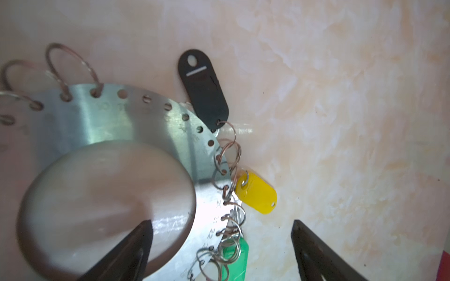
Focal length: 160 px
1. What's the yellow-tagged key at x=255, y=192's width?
approx. 0.022 meters
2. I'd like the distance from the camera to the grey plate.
approx. 0.078 meters
